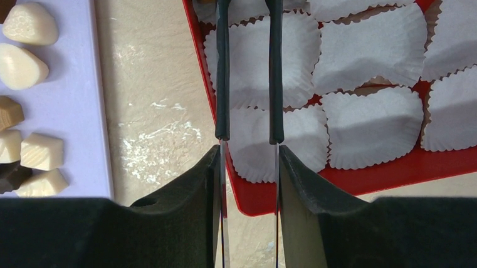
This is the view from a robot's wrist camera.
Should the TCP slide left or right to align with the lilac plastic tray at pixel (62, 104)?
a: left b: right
a
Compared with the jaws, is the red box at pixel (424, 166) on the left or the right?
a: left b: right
b
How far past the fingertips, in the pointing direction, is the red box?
1.0 inches
